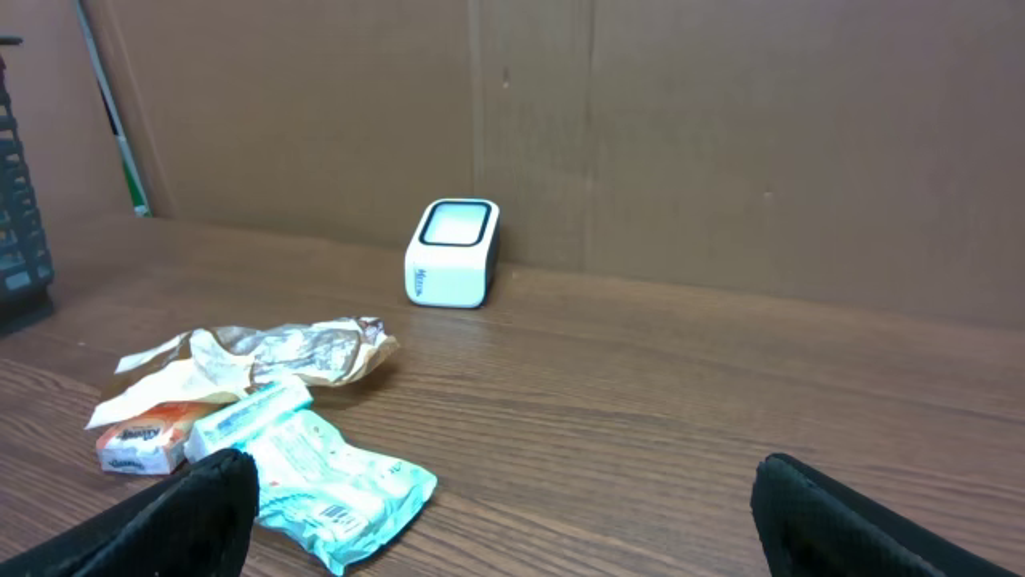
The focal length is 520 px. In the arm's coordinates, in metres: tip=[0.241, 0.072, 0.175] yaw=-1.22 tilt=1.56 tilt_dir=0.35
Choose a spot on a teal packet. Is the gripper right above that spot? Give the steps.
Teal packet: at (343, 494)
Spot straight below the gripper: below the image
Gap right in the image ≈ -0.098 m
Gap up in the image ≈ 0.146 m
Image right, in the arm's axes = (cos(yaw), sin(yaw)) = (cos(-1.22), sin(-1.22)) = (0.344, -0.939)
Image up, in the arm's axes = (-sin(yaw), cos(yaw)) = (0.939, 0.344)
Move = gap right × image right + gap up × image up = -0.098 × (0.344, -0.939) + 0.146 × (0.939, 0.344) = (0.103, 0.142) m
New position = tip + move = (0.241, 0.072) + (0.103, 0.142) = (0.344, 0.214) m
Distance to move = √(0.103² + 0.142²) = 0.175 m
Lined up (within 0.02 m)? 0.175 ≥ 0.02, so no
